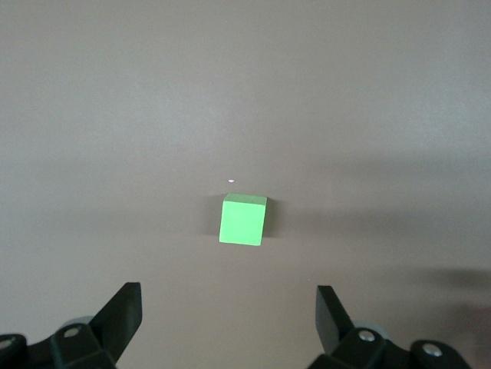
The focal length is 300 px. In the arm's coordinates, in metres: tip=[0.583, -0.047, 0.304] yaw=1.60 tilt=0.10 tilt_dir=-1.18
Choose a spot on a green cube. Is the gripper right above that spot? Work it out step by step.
Green cube: pixel (242, 211)
Where the gripper would land: (257, 210)
Gap right in the image ≈ -0.021 m
Gap up in the image ≈ 0.000 m
Image right, in the arm's axes = (cos(yaw), sin(yaw)) = (cos(1.60), sin(1.60)) = (-0.029, 1.000)
Image up, in the arm's axes = (-sin(yaw), cos(yaw)) = (-1.000, -0.029)
Move = gap right × image right + gap up × image up = -0.021 × (-0.029, 1.000) + 0.000 × (-1.000, -0.029) = (0.001, -0.021) m
Target = tip + move = (0.583, -0.047) + (0.001, -0.021) = (0.584, -0.068) m
Distance to move = √(0.001² + (-0.021)²) = 0.021 m
Lined up (within 0.02 m)? 0.021 ≥ 0.02, so no
